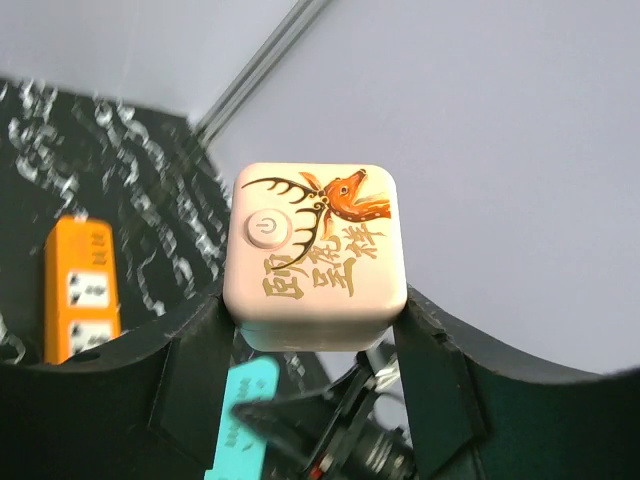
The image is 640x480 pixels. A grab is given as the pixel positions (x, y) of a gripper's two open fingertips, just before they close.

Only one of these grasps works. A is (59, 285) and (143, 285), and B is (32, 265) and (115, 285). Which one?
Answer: B

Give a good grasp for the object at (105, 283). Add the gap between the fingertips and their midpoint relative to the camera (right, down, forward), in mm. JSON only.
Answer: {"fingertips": [[27, 293], [119, 293]], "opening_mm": 79, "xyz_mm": [-233, 47, 369]}

